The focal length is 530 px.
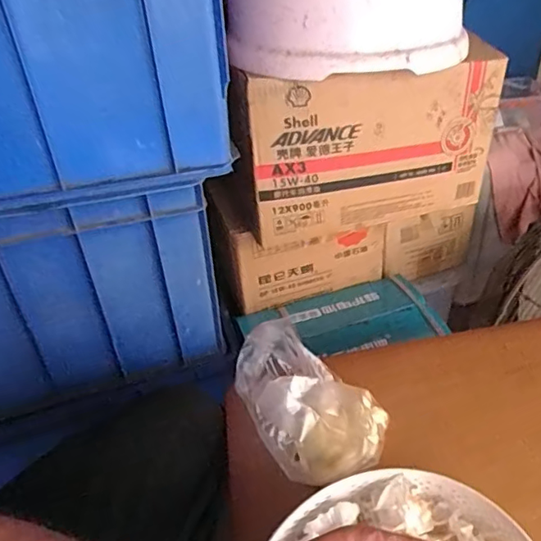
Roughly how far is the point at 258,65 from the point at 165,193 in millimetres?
194

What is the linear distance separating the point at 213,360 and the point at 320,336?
0.569 feet

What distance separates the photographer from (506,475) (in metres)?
0.51

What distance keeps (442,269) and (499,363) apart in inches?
18.91

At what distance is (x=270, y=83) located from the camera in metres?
0.66

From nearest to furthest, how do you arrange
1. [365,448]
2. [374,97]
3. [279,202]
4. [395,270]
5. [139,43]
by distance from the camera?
[365,448]
[139,43]
[374,97]
[279,202]
[395,270]

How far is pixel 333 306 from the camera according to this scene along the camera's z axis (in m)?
0.92

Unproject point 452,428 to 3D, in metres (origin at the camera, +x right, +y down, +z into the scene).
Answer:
(0.202, 0.173, 0.560)

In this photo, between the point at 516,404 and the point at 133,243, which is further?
the point at 133,243

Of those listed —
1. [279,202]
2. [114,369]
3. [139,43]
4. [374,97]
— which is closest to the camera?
[139,43]

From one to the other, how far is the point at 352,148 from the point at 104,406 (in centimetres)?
54.2

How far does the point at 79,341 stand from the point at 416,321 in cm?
51.4

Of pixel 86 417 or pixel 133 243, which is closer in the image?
pixel 133 243

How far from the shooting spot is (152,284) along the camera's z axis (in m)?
0.78

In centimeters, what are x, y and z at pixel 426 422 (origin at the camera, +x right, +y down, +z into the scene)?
(17.5, 16.8, 56.9)

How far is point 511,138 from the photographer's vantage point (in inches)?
45.17

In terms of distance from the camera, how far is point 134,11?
0.58 m

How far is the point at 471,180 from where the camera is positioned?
0.81 meters

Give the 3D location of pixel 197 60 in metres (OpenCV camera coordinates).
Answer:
(-0.077, -0.241, 0.628)

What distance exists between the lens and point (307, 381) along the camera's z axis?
52.7 cm

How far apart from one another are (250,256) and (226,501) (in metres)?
0.37

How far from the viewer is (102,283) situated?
2.484 ft

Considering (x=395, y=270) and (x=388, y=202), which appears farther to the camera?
(x=395, y=270)
